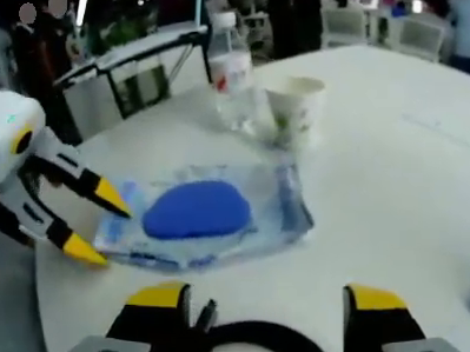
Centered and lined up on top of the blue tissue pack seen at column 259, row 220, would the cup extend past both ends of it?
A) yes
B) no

B

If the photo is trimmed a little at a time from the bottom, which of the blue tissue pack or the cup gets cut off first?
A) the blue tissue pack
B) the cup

A

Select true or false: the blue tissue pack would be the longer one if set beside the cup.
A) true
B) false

A

